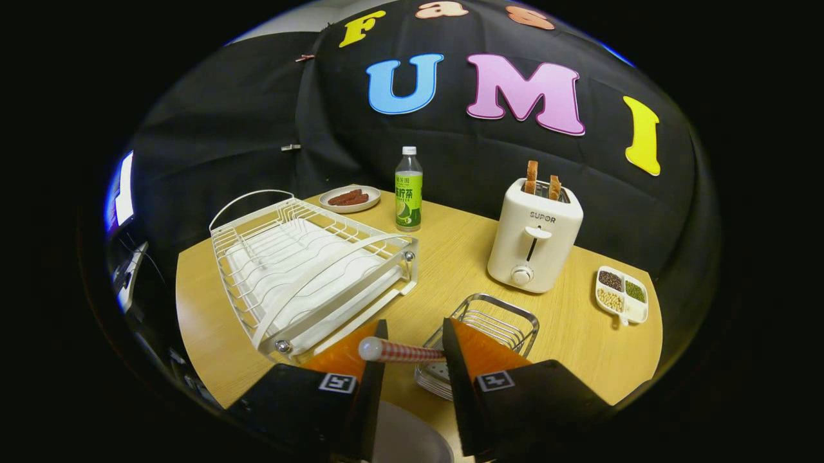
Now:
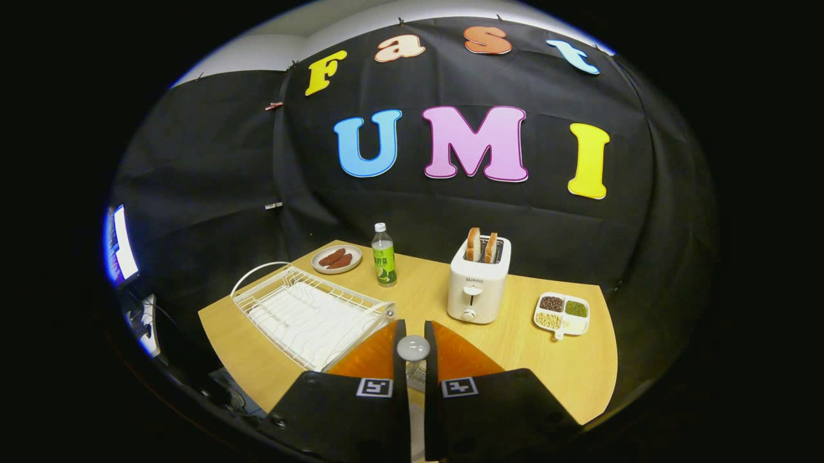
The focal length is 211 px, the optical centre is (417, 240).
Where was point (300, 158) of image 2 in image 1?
[327, 101]
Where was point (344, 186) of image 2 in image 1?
[370, 126]
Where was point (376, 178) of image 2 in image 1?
[408, 116]
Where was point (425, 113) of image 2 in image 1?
[470, 58]
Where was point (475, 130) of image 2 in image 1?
[526, 78]
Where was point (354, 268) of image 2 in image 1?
[369, 209]
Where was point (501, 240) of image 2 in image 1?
[562, 188]
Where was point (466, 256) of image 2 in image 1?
[525, 189]
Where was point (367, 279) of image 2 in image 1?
[382, 220]
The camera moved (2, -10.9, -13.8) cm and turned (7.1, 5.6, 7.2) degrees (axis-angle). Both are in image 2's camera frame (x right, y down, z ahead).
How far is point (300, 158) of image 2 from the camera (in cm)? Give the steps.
In image 1: (327, 101)
Lens distortion: too large to triangulate
Estimated depth ≈ 85.6 cm
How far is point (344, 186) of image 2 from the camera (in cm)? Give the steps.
In image 1: (370, 126)
Lens distortion: too large to triangulate
Estimated depth ≈ 82.7 cm
